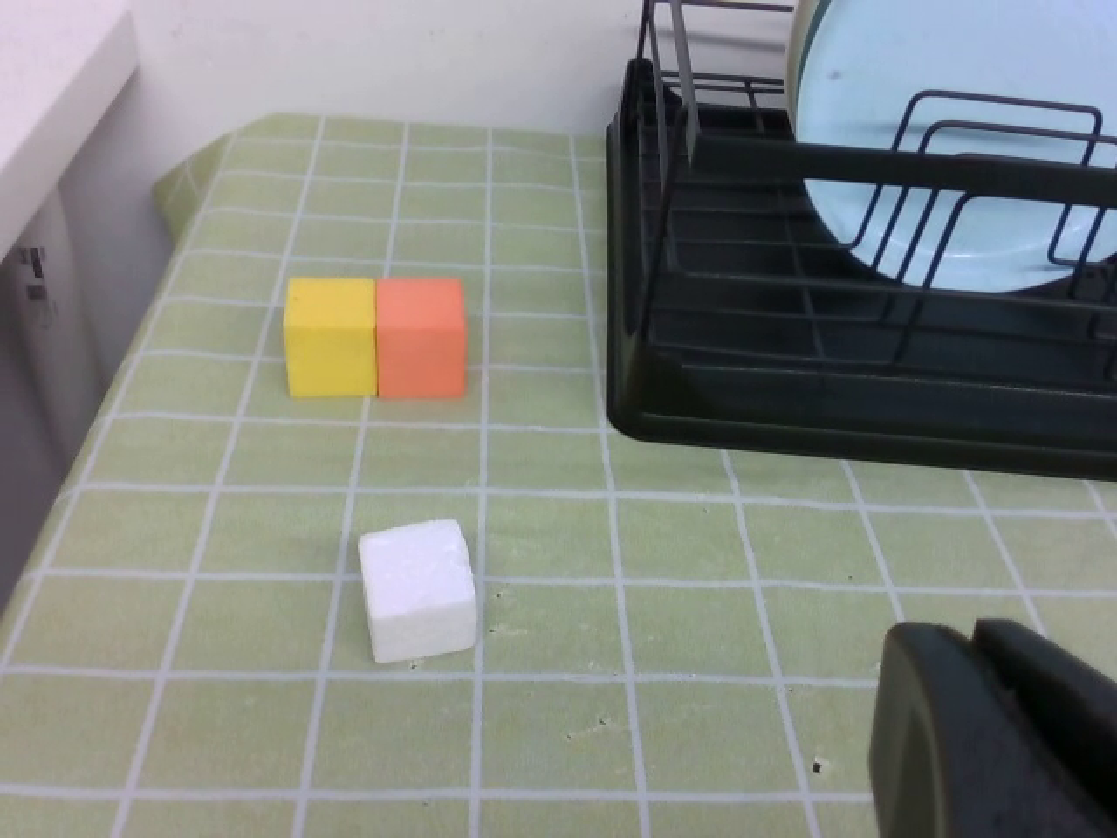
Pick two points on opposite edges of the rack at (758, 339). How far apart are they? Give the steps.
True span ≈ 23.6 cm
Edges: (610, 215), (1090, 253)
Apparent span = √((1090 - 610)² + (253 - 215)²) = 482 px
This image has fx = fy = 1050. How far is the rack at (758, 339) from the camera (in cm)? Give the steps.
Distance = focal length × true span / apparent span = 1050 × 23.6 / 482 = 51.4 cm
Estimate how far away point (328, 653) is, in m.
0.35
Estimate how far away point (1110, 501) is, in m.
0.43
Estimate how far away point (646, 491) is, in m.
0.42
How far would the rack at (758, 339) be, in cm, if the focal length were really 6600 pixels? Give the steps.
Distance = focal length × true span / apparent span = 6600 × 23.6 / 482 = 323.2 cm
